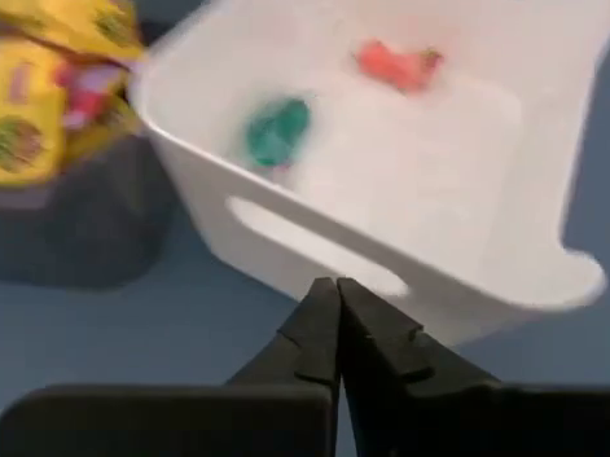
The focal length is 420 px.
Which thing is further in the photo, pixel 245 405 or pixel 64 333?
pixel 64 333

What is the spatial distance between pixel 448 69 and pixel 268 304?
18.7cm

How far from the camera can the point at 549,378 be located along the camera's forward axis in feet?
0.566

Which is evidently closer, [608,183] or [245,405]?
[245,405]

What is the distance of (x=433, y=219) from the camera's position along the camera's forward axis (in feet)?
0.671

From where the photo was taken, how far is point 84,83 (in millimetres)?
194

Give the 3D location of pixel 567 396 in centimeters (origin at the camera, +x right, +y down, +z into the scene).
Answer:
(2.2, 1.4, 3.4)

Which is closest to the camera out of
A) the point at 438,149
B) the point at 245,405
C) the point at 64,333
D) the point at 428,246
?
the point at 245,405

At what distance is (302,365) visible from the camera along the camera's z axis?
0.063 metres

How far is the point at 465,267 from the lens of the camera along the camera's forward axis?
0.632 ft

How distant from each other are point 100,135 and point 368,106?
0.465 feet

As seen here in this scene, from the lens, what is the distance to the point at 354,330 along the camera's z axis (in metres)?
0.083

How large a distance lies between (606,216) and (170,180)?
0.224 m

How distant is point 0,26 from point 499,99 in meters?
0.269

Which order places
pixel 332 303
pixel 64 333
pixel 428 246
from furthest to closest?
pixel 428 246 → pixel 64 333 → pixel 332 303

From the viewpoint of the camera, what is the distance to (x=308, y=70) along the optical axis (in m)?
0.243

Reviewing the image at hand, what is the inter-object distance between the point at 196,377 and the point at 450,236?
0.130 m

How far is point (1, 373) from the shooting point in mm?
154

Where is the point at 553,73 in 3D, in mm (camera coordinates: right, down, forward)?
(143, -90, 244)

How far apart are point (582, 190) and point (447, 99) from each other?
89mm

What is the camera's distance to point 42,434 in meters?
0.035

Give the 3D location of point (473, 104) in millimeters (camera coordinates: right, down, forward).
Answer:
(100, -74, 250)
